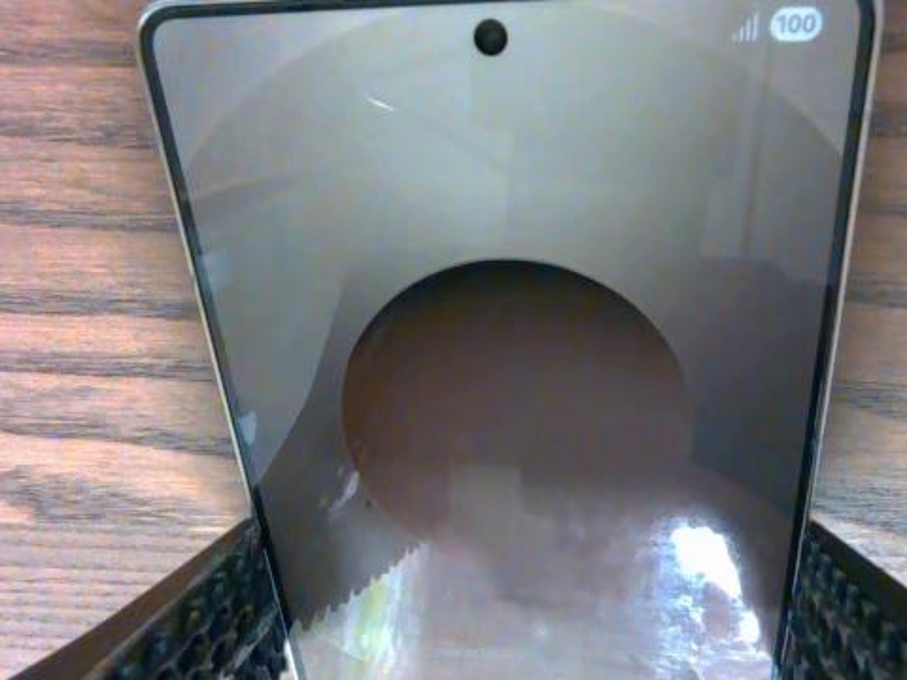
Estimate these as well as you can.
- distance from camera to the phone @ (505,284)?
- 7.7 cm
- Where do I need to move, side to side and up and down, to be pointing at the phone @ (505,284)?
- left: 0.4 cm, then up: 4.5 cm
